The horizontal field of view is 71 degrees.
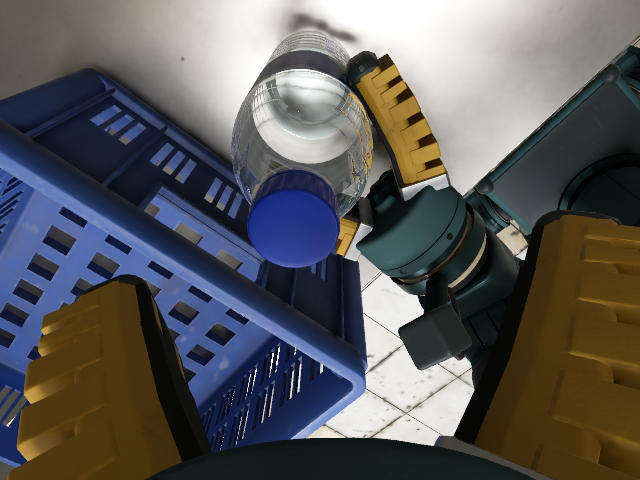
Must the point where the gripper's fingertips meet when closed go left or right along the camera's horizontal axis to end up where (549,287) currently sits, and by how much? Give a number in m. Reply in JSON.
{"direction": "right", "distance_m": 0.037}

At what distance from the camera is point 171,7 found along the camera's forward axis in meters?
0.351

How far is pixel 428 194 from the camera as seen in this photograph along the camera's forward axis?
25.1 centimetres

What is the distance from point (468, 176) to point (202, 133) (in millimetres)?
246

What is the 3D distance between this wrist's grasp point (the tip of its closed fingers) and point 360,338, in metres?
0.240

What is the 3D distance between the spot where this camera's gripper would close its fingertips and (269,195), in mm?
48

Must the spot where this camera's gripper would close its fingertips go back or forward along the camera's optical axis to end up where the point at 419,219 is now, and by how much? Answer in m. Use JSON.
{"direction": "forward", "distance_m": 0.133}

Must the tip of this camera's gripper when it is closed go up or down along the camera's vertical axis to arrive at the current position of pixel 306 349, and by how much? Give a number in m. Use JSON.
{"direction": "down", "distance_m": 0.057}

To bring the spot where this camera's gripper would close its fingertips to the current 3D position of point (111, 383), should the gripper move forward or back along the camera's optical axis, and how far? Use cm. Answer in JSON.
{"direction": "back", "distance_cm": 3.5}

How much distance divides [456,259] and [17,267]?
446 mm

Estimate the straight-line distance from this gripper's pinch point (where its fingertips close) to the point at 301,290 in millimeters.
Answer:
236

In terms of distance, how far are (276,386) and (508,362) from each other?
0.379 meters

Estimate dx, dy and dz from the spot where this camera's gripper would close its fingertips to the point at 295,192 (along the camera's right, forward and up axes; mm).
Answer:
(-13, 29, 32)

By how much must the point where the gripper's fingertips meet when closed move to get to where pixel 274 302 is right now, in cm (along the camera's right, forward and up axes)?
(-3.6, 18.8, -2.6)

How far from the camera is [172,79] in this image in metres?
0.379

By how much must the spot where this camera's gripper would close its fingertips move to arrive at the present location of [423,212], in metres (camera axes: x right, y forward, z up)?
(0.053, 0.132, 0.032)

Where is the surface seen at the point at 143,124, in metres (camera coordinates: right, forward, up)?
(-0.144, 0.365, 0.094)

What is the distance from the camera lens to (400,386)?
185.3cm

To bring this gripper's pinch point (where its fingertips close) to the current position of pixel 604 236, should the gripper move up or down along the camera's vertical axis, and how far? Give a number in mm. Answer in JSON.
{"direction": "up", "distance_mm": 17}

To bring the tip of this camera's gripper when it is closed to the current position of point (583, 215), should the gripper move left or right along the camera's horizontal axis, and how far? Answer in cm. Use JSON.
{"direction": "right", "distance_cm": 5.4}
